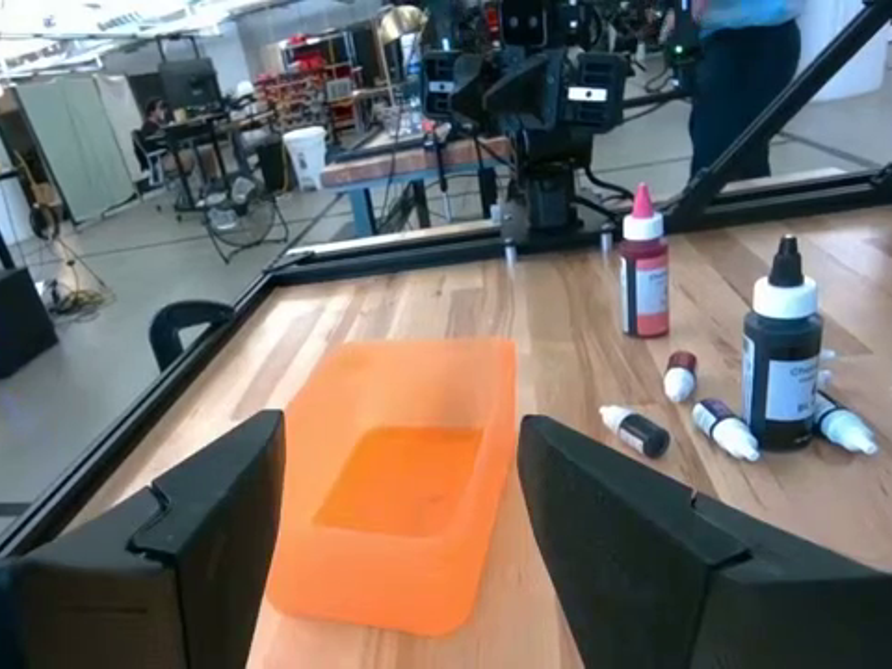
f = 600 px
Along the gripper's axis, how far is the black-tipped bottle located at column 783, row 324 ahead of the jaws? I need it in m. Round it.
0.20
Give the lateral move that would center the gripper on the red bottle located at column 642, row 249. I need it in m. Round it. Count right as positive.
0.20
left or right of the gripper, the black-tipped bottle located at column 783, row 324?
right
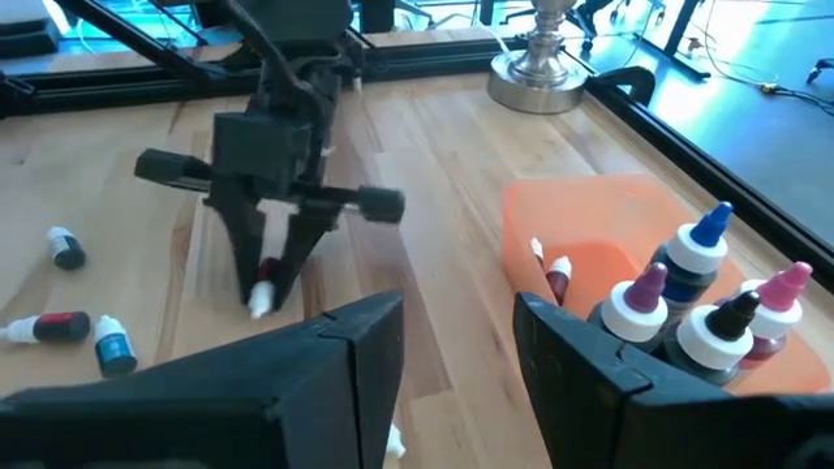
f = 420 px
Along the gripper's axis, how far is the dark food coloring bottle located at column 630, row 314 ahead of the jaws? I need it in m. Round it.
0.08
Give the lateral move that would center the gripper on the dark food coloring bottle located at column 630, row 314. I need it in m. Round it. Use signs: + is right.
0.09
left or right of the gripper, the blue-tipped cap located at column 708, row 232?
right
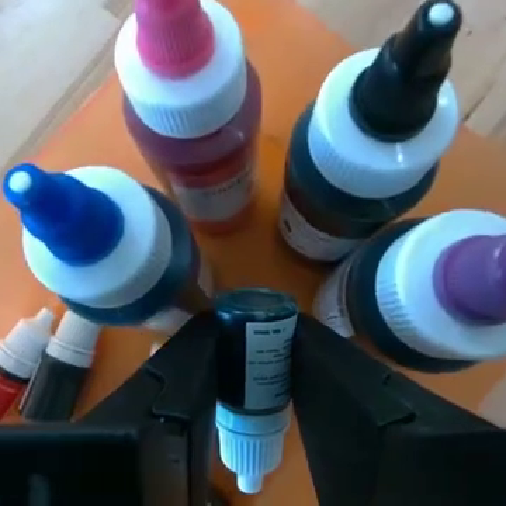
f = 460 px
left or right of the gripper, the red-labelled bottle located at column 190, row 82?
left
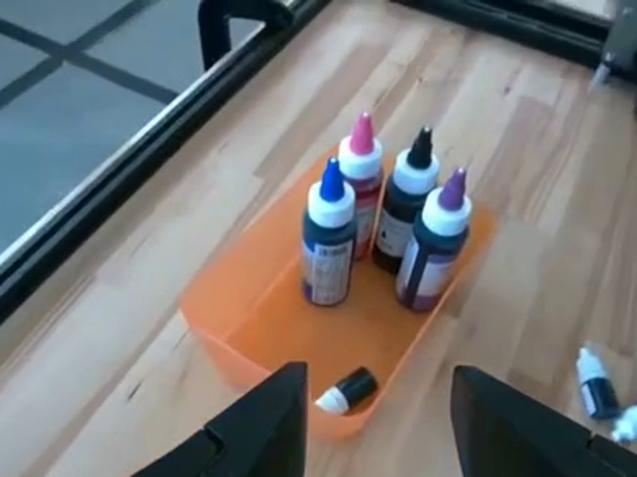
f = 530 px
left or right of the gripper, the orange tray located at column 256, row 322?
left
